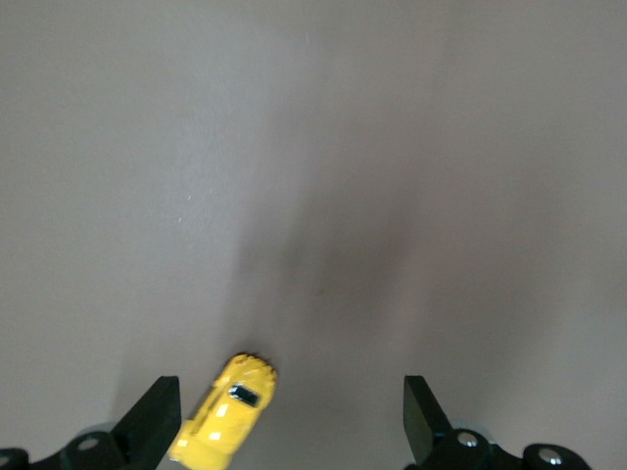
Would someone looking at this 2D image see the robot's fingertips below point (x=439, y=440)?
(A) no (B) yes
(A) no
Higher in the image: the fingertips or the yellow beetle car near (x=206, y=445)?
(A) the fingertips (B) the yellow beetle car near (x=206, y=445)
(A) the fingertips
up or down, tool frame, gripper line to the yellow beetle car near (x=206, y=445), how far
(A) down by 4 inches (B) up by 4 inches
(A) down by 4 inches
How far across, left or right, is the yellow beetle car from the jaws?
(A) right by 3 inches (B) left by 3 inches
(B) left by 3 inches
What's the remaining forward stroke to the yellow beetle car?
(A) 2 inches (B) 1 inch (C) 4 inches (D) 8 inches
(C) 4 inches
